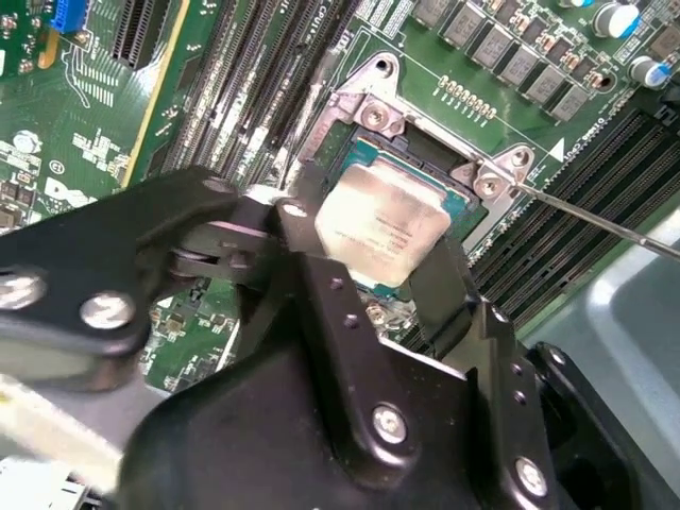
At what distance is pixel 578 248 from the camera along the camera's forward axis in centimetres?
16.1

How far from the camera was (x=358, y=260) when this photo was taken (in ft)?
0.52

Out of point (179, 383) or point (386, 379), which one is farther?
point (179, 383)

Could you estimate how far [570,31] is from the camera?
121 mm

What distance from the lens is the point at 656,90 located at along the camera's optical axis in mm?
128

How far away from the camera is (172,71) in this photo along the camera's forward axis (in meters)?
0.10

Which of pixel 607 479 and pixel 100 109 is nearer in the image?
pixel 607 479

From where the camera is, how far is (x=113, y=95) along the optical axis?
13.5 centimetres

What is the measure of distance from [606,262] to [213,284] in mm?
160

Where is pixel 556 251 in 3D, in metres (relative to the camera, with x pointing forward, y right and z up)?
(0.162, 0.084, 0.001)

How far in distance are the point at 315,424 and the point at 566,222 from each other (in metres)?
0.13

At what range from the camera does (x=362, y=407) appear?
6.3cm

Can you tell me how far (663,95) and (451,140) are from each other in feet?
0.20

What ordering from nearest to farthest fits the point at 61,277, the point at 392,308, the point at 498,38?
the point at 61,277
the point at 498,38
the point at 392,308

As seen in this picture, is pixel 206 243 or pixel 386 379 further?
pixel 206 243

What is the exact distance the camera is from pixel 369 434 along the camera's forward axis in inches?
2.33

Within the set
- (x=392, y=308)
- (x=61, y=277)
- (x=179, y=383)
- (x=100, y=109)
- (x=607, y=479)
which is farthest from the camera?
(x=179, y=383)

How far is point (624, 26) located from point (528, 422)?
4.26 inches

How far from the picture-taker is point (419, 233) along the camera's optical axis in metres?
0.15

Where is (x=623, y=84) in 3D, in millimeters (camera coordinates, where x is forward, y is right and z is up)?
(129, 89, 52)

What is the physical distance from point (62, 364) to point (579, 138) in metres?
0.15

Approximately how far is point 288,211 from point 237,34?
5.8cm

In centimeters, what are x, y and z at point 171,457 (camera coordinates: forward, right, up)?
(5.1, -2.0, -2.5)
